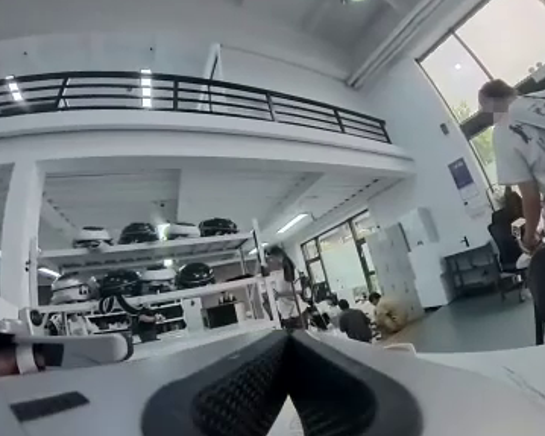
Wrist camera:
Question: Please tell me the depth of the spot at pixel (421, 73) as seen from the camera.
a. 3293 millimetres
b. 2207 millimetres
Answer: a.

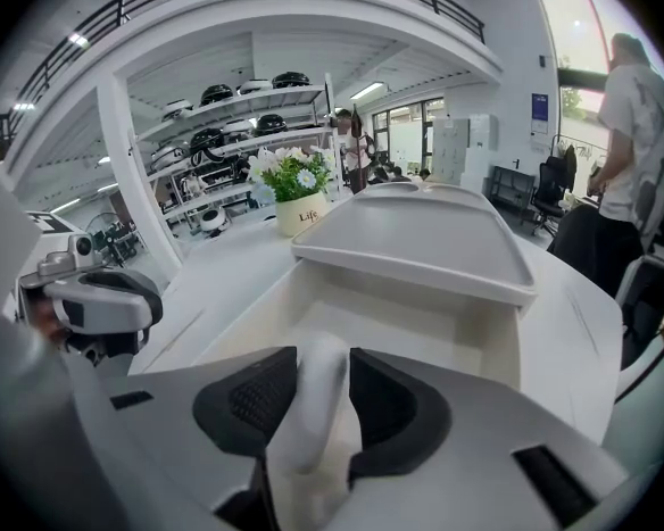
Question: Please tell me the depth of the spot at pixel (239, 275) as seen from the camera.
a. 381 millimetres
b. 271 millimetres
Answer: b.

